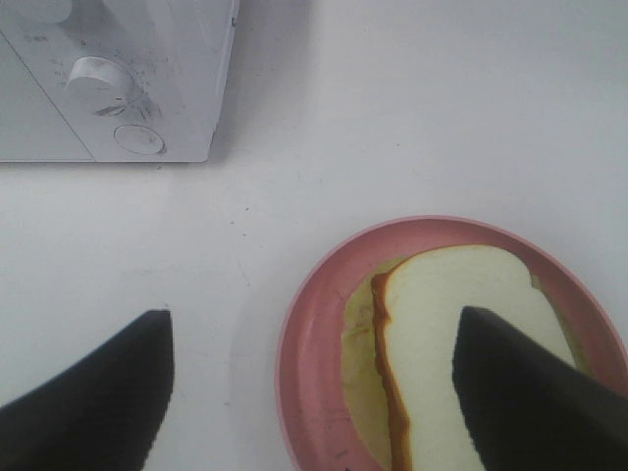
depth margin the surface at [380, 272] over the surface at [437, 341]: 4.9 cm.
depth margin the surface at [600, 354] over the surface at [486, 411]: 20.1 cm.
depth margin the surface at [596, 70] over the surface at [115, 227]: 6.2 cm.
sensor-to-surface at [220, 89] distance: 42.2 cm.
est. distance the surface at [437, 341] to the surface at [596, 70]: 32.6 cm.
